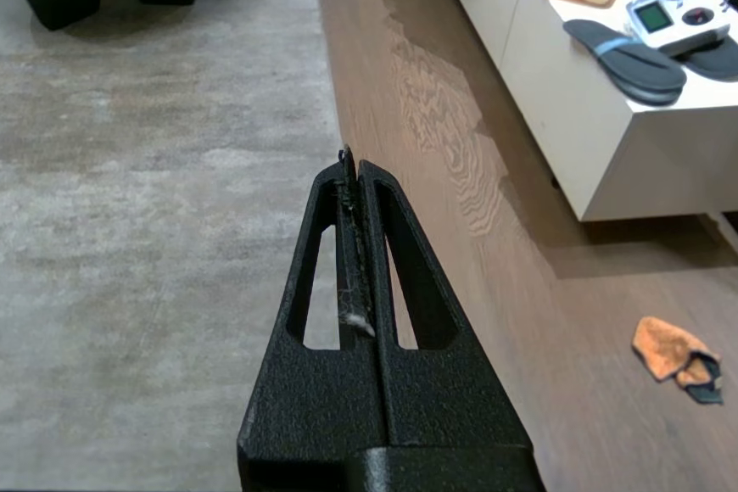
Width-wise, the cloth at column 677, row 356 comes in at 91 millimeters.
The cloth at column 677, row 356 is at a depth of 1056 millimeters.
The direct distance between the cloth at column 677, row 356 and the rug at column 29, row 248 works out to 1401 millimeters.
